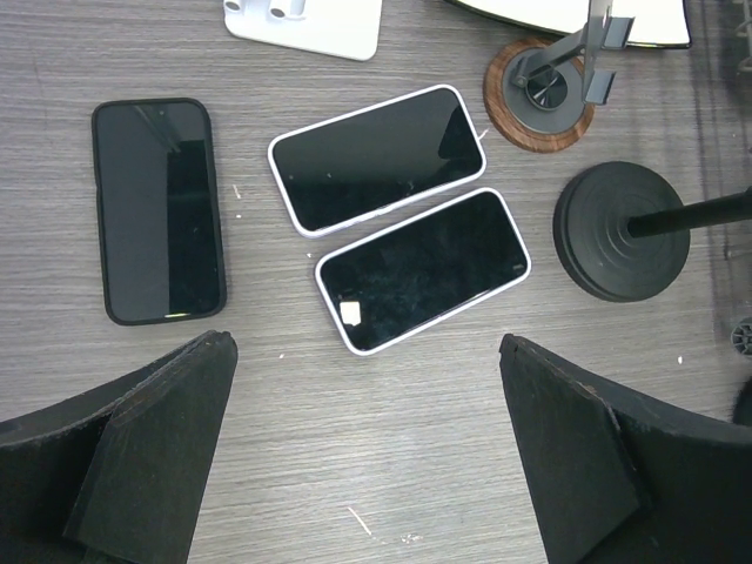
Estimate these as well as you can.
Question: Would you be wrong to say the black phone at <158, 208> is in neither the centre nor the right of the picture?
1) yes
2) no
Answer: 2)

Question: Going sideways from the right border of the picture to the black phone at <158, 208>, would the path cross the dark phone at <416, 273>'s horizontal position?
1) yes
2) no
Answer: 1)

